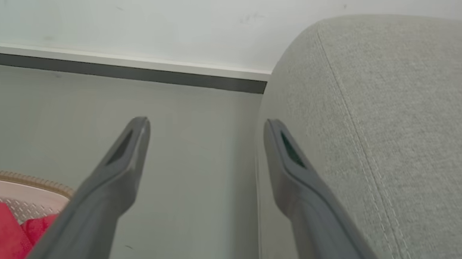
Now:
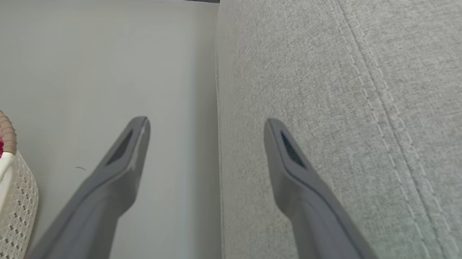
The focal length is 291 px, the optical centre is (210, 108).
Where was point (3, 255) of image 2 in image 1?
out of view
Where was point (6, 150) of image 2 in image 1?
hidden
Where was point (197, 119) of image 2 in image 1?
[235, 203]
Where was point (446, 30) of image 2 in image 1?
[439, 178]
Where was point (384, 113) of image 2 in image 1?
[393, 243]
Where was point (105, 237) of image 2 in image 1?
on the gripper
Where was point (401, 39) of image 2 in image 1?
[405, 183]
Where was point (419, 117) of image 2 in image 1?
[418, 250]
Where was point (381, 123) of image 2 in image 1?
[390, 251]
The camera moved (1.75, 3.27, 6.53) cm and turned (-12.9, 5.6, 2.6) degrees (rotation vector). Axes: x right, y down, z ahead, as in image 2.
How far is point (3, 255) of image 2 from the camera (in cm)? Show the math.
Same point in image 1: out of view, so can't triangulate
Depth: about 26.6 cm
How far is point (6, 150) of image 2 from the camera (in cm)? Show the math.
Same point in image 1: hidden, so can't triangulate
Depth: about 26.6 cm
